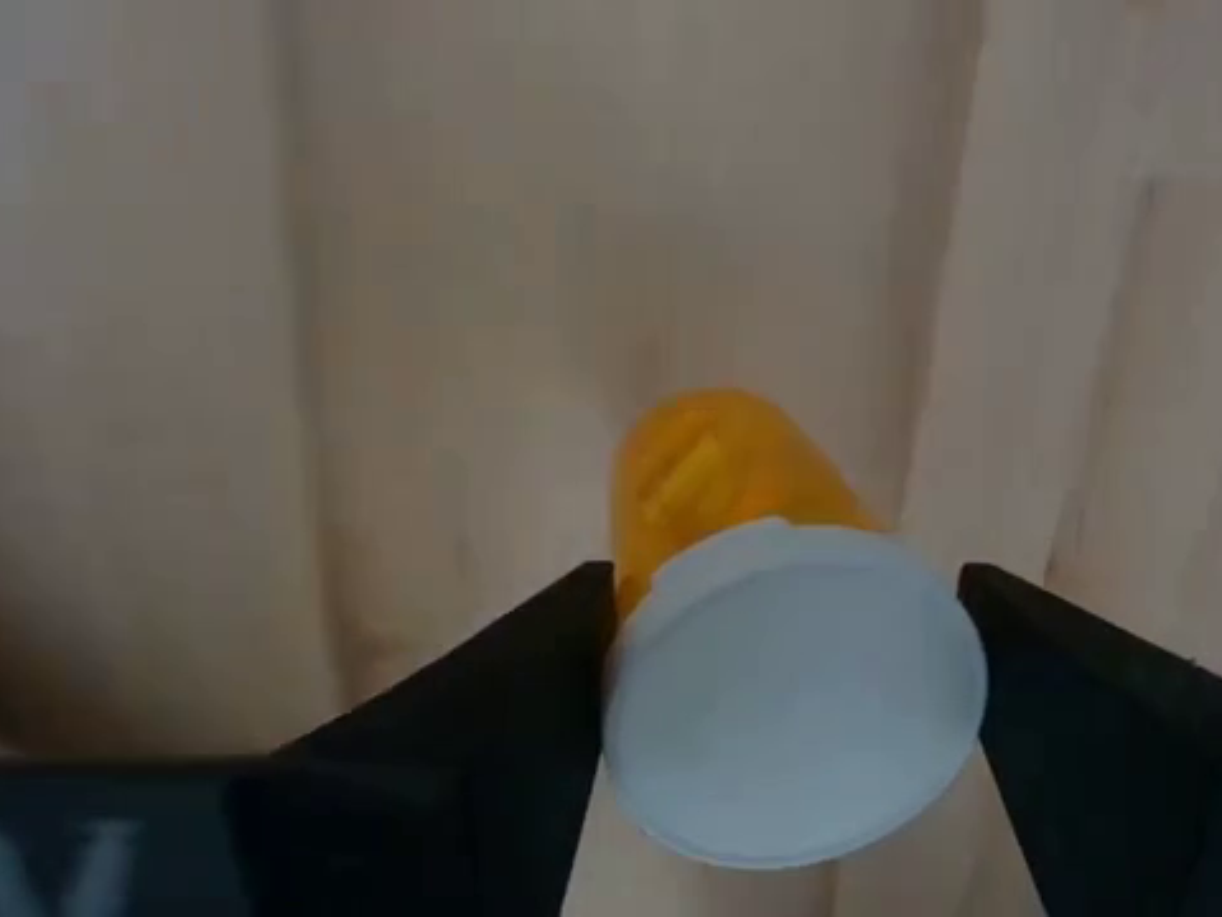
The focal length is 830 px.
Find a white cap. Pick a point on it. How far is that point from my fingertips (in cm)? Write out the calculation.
Where the fingertips would meet: at (799, 610), depth: about 11.0 cm
White cap: at (800, 678), depth: about 8.9 cm
Forward = object depth - fingertip depth = 8.9 - 11.0 = -2.1 cm
Right of the fingertips: about -0.2 cm
Down from the fingertips: about 0.4 cm
Total distance = sqrt(forward^2 + right^2 + down^2) = sqrt((-2.1)^2 + (-0.2)^2 + 0.4^2) = 2.1 cm
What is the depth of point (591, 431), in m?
0.185
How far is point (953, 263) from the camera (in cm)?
18.8
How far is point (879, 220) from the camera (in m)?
0.181
